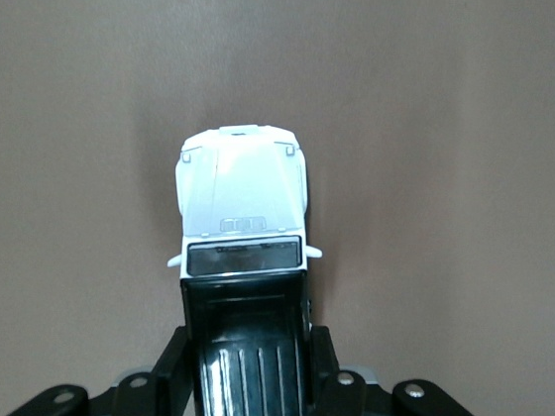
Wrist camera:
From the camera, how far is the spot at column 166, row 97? 16 cm
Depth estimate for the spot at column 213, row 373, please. 13 cm
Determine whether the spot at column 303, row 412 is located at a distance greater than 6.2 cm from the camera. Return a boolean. True
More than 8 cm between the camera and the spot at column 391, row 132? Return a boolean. True
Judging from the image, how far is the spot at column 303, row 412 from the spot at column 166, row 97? 13 cm
